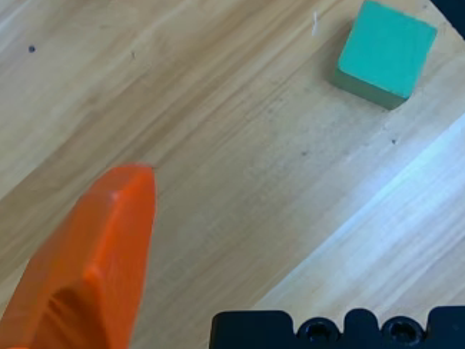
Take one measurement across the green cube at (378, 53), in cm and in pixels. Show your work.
Physical span ≈ 3.9 cm
Edge pixels: (348, 41), (419, 71)
Span in the image = √((419 − 348)² + (71 − 41)²) = 77 px
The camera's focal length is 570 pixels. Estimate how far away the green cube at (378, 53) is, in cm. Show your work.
Distance = focal length × physical span / span in the image = 570 × 3.9 / 77 = 28.9 cm
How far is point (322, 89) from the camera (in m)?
0.321
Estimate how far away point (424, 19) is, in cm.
32.5
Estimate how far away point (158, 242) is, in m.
0.316
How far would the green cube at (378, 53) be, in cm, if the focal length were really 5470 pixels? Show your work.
Distance = focal length × physical span / span in the image = 5470 × 3.9 / 77 = 277.1 cm
